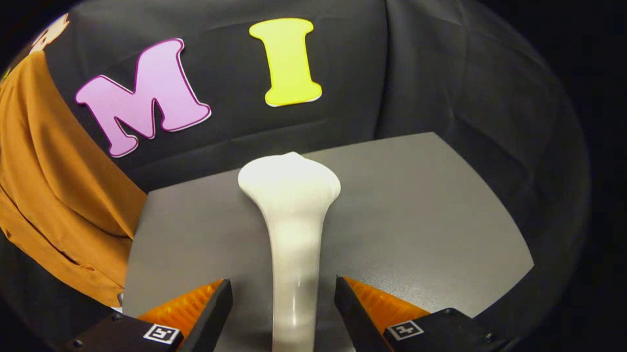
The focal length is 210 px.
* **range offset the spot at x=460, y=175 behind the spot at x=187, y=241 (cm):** 4.4
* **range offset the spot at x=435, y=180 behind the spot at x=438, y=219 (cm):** 3.8
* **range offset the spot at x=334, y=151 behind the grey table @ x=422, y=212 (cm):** 8.4
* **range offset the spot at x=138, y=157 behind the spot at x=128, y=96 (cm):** 14.6
